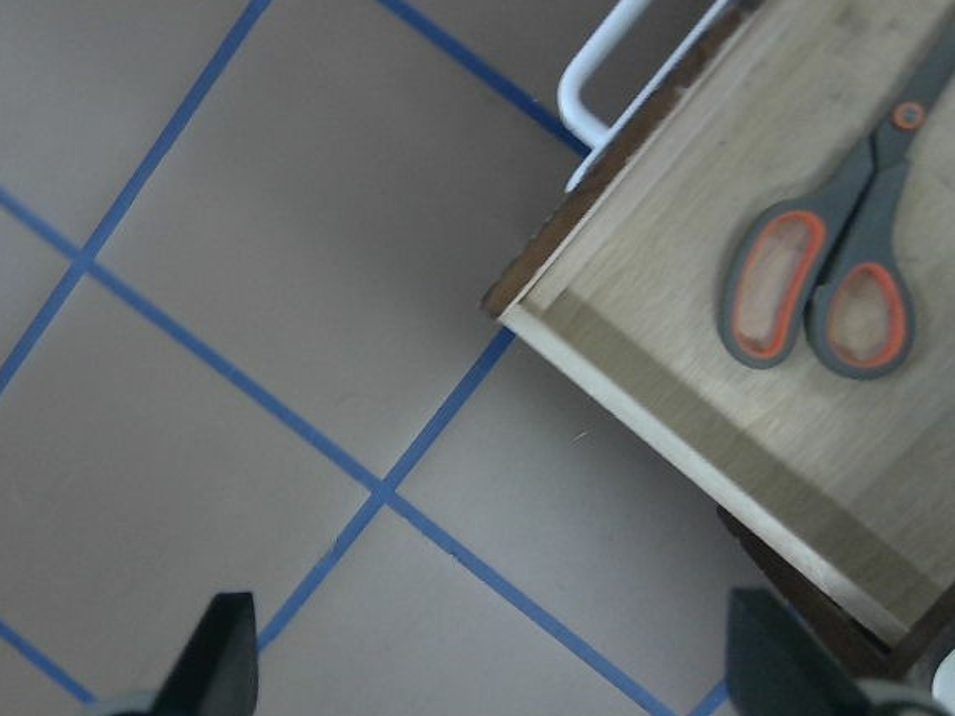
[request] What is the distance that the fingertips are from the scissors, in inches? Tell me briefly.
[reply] Straight-line range from the fingertips to the scissors: 9.4 inches.
